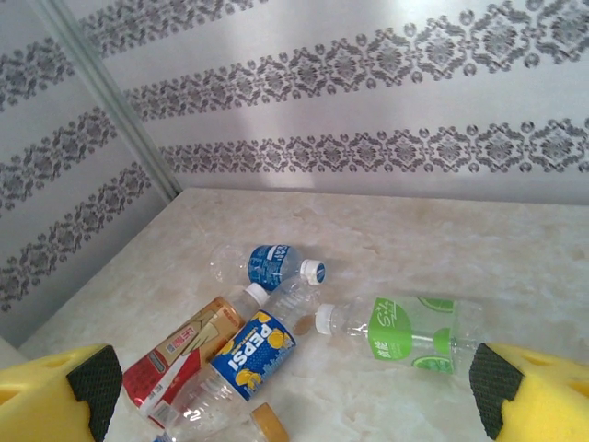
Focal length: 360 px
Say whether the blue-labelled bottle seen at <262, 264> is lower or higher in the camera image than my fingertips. higher
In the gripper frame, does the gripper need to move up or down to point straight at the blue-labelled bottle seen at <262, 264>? down
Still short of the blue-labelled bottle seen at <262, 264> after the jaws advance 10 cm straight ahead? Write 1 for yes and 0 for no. 1
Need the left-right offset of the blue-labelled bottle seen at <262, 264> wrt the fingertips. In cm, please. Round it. left by 4 cm
